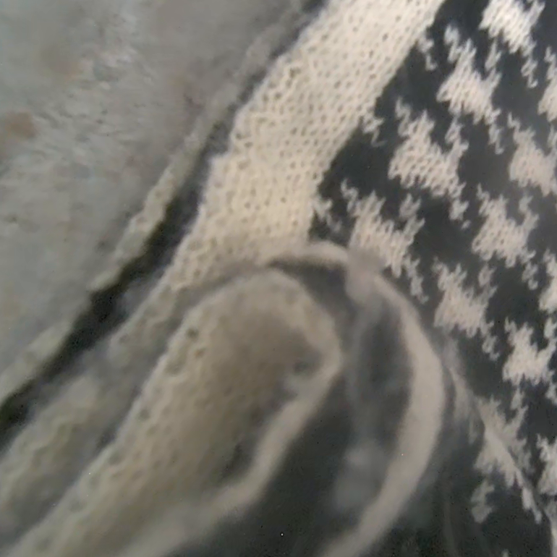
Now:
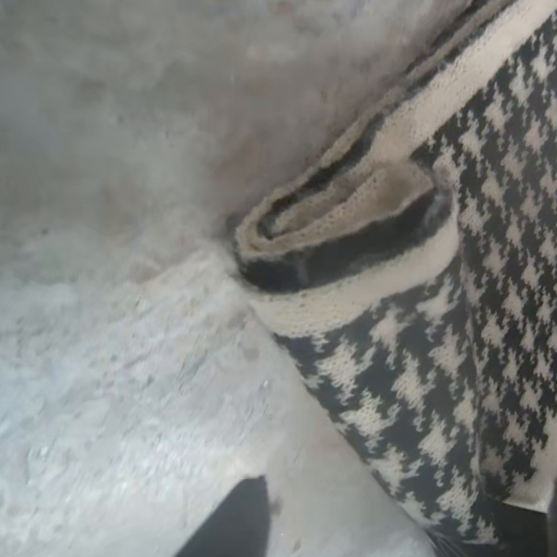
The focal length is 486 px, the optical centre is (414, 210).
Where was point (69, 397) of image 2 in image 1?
out of view
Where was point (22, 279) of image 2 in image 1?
out of view
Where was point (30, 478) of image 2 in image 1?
out of view
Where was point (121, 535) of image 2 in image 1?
out of view
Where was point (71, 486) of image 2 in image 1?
out of view
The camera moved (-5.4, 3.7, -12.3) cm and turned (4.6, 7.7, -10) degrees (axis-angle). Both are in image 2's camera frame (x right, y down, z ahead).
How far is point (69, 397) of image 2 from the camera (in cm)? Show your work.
In image 1: out of view, so can't triangulate
Depth ≈ 13.4 cm
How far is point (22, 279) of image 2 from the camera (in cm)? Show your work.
In image 1: out of view, so can't triangulate
Depth ≈ 12.4 cm
